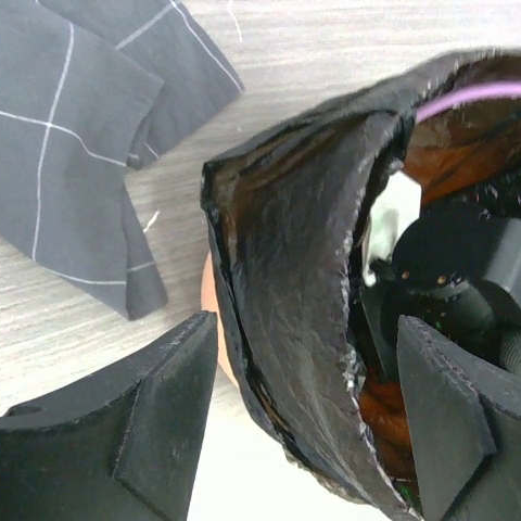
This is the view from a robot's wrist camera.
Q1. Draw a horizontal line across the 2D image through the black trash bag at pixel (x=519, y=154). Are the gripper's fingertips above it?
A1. No.

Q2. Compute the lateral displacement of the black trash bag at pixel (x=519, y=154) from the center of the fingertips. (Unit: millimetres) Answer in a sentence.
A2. Lining my fingers up with the black trash bag at pixel (x=519, y=154) takes a sideways move of 135 mm right.

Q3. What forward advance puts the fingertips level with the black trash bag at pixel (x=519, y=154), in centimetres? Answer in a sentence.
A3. The forward distance from the fingertips along the tool axis to the black trash bag at pixel (x=519, y=154) is 16.4 cm.

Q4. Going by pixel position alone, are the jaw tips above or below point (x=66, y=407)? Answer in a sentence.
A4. In the photo, the jaw tips are above point (x=66, y=407).

